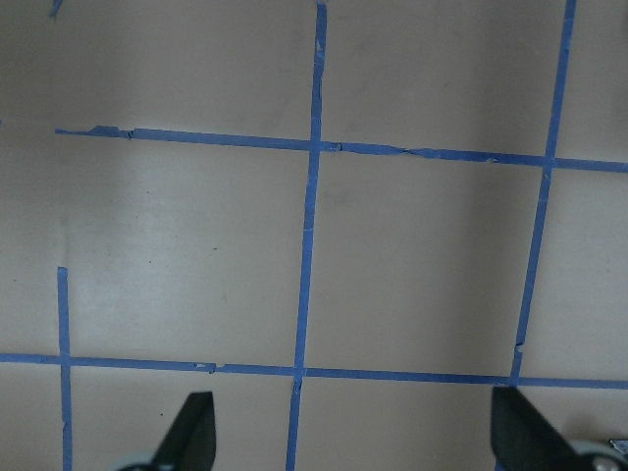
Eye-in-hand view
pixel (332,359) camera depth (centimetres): 48.9
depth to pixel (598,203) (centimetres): 47.0
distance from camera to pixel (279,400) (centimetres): 49.5
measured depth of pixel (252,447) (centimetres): 50.4
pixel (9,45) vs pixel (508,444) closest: pixel (508,444)
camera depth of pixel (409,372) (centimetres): 49.6
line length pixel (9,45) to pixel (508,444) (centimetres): 50.7
